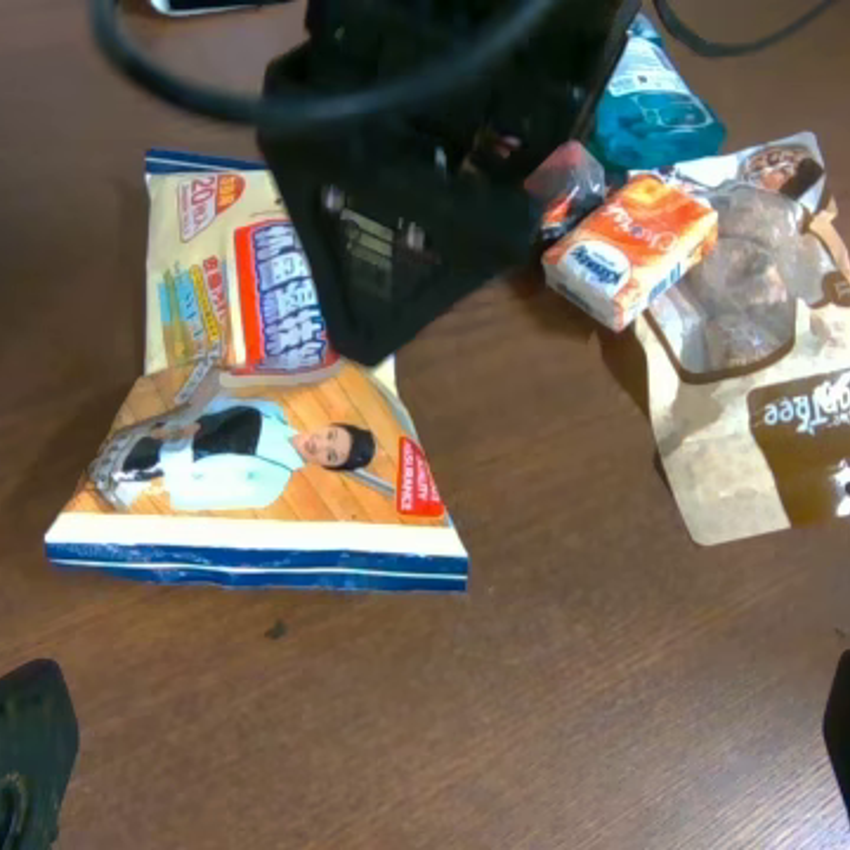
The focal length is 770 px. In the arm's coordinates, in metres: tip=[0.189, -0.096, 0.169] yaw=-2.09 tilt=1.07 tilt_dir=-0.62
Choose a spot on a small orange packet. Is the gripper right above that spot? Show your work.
Small orange packet: at (629, 237)
Going straight down, the gripper lands: below the picture
Gap right in the picture ≈ 0.113 m
Gap up in the picture ≈ 0.265 m
Picture right, in the arm's axes = (cos(yaw), sin(yaw)) = (cos(-2.09), sin(-2.09)) = (-0.496, -0.868)
Picture up, in the arm's axes = (-sin(yaw), cos(yaw)) = (0.868, -0.496)
Move = gap right · picture right + gap up · picture up = 0.113 · (-0.496, -0.868) + 0.265 · (0.868, -0.496) = (0.174, -0.230) m
Target = tip + move = (0.189, -0.096) + (0.174, -0.230) = (0.363, -0.326) m
Distance to move = √(0.174² + (-0.230)²) = 0.288 m
Lined up (within 0.02 m)? 0.288 ≥ 0.02, so no
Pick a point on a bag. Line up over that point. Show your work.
Bag: at (265, 437)
Going straight down, the gripper lands: below the picture
Gap right in the picture ≈ -0.040 m
Gap up in the picture ≈ 0.120 m
Picture right, in the arm's axes = (cos(yaw), sin(yaw)) = (cos(-2.09), sin(-2.09)) = (-0.496, -0.868)
Picture up, in the arm's axes = (-sin(yaw), cos(yaw)) = (0.868, -0.496)
Move = gap right · picture right + gap up · picture up = -0.040 · (-0.496, -0.868) + 0.120 · (0.868, -0.496) = (0.124, -0.025) m
Target = tip + move = (0.189, -0.096) + (0.124, -0.025) = (0.313, -0.121) m
Distance to move = √(0.124² + (-0.025)²) = 0.126 m
Lined up before moving (within 0.02 m)? 0.126 ≥ 0.02, so no
